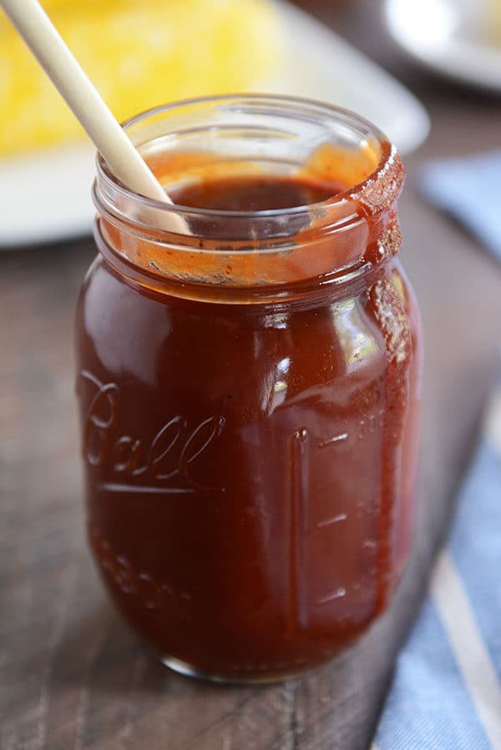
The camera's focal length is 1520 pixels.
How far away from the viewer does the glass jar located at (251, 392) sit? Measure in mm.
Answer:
Approximately 338 mm.
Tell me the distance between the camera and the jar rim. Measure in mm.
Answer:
I'd say 324 mm.
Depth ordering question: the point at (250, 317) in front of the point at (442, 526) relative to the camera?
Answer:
Yes.
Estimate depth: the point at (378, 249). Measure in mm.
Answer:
It's about 347 mm away.
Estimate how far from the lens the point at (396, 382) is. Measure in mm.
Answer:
That's 357 mm.
